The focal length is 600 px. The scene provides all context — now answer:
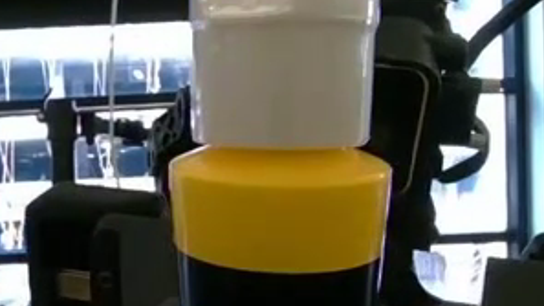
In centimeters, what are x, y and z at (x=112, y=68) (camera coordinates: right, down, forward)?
(-83.1, -43.4, 307.2)

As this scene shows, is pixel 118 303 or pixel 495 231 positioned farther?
pixel 495 231

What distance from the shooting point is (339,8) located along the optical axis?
0.080 metres

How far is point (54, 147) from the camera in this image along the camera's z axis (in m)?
1.124

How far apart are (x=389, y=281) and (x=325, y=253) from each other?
0.108 meters

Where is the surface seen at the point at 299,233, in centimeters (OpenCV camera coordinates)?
(0.3, 1.1, 7.8)

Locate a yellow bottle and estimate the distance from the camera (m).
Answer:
(282, 283), 0.078 m

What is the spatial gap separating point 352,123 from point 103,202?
121 millimetres

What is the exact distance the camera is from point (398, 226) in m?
0.188

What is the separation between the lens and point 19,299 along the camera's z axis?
9.956 feet

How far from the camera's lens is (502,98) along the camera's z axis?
341.8 cm

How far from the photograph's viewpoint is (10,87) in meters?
3.118

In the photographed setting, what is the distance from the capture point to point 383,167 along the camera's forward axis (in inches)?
3.35

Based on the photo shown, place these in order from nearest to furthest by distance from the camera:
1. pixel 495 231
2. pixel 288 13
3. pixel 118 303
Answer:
1. pixel 288 13
2. pixel 118 303
3. pixel 495 231

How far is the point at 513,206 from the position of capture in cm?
337.8

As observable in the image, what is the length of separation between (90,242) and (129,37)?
3.143 metres

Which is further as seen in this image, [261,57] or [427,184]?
[427,184]
